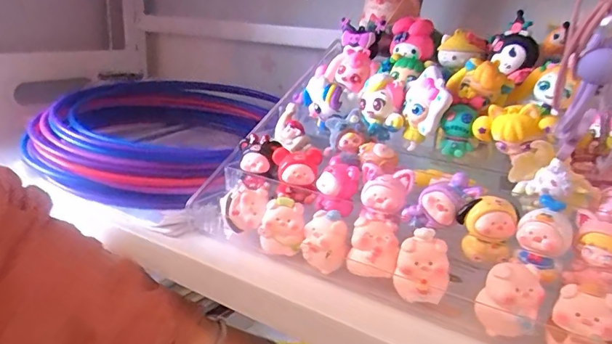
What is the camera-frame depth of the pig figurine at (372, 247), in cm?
28.2
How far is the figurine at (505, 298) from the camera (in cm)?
24.1
